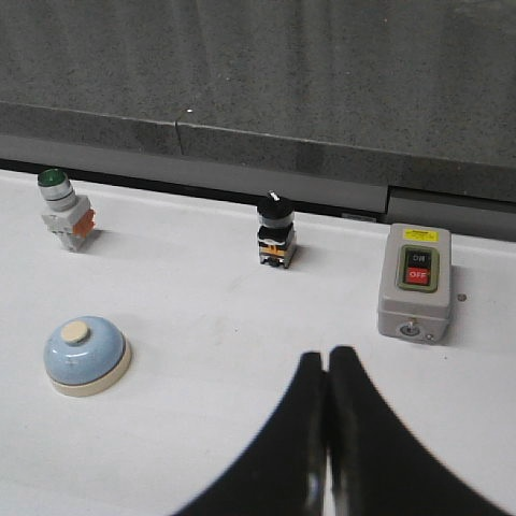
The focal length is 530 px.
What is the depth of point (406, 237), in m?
0.486
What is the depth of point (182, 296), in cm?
49.2
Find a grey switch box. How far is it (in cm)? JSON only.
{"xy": [414, 306], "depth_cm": 43.1}
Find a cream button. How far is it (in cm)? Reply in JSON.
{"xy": [76, 330], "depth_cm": 40.7}
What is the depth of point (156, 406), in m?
0.407
